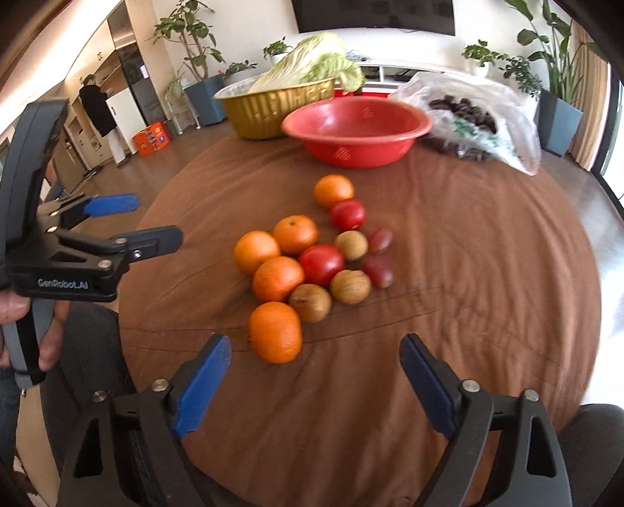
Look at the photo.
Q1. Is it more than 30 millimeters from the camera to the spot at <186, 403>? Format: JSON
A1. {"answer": true}

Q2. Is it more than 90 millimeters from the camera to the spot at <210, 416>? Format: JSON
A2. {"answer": true}

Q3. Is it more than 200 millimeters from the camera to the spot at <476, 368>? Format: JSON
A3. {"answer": false}

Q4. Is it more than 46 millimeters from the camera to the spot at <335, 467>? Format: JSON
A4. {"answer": true}

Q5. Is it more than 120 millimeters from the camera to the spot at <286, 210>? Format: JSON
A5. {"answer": true}

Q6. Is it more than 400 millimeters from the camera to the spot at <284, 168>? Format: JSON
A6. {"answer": false}

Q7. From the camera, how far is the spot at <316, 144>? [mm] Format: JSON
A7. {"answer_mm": 253}

